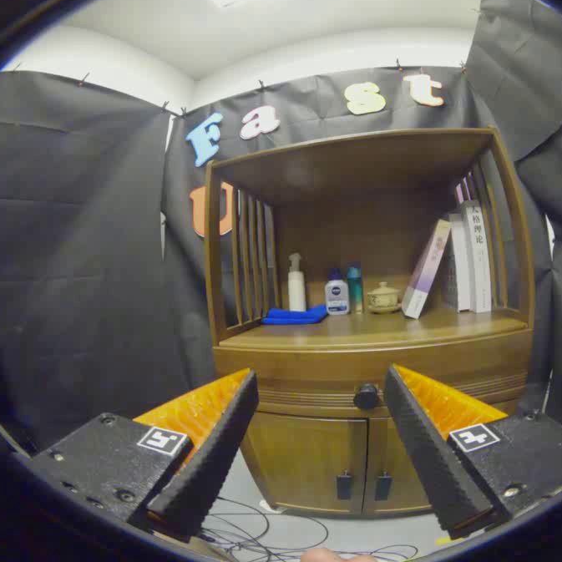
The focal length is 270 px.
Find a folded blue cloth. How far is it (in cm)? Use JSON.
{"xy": [295, 316], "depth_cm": 62.9}
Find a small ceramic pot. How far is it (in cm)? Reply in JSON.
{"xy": [382, 298], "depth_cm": 65.1}
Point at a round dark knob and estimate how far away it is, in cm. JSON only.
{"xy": [367, 396], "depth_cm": 33.9}
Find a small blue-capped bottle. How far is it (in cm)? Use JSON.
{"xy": [336, 292], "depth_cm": 71.4}
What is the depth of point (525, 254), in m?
0.34
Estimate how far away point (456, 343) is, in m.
0.35
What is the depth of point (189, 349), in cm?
116.0
